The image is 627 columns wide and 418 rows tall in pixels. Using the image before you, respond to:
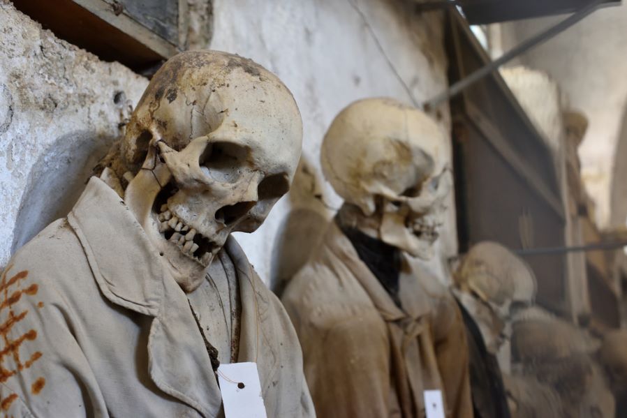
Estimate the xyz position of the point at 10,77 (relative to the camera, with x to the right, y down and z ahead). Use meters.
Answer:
(-0.50, -0.22, 1.41)

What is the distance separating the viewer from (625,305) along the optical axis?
3406 millimetres

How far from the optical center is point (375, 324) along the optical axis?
1863mm

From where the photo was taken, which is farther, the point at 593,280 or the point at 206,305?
the point at 593,280

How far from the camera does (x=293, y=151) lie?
1.34 m

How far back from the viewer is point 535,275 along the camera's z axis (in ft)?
9.65

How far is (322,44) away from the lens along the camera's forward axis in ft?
8.16

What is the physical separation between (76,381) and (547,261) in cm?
241

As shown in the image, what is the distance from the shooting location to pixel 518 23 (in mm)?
3092

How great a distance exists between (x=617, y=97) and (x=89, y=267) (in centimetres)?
322

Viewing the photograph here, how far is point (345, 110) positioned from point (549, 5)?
1327 mm

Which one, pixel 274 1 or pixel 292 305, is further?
pixel 274 1

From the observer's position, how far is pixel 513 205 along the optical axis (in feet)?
10.7

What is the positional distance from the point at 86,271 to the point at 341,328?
2.51 ft

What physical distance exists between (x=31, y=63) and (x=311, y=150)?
3.22 feet

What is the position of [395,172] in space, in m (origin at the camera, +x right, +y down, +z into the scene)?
(0.19, -0.08, 1.94)

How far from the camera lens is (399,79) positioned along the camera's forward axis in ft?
9.80

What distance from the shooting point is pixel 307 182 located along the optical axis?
2262 millimetres

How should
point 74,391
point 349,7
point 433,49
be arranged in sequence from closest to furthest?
point 74,391, point 349,7, point 433,49

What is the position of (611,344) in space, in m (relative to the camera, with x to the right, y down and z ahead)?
(1.07, 0.49, 3.07)

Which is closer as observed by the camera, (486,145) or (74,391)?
(74,391)

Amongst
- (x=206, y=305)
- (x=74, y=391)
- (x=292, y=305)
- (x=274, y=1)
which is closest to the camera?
(x=74, y=391)

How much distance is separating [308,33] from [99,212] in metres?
1.31
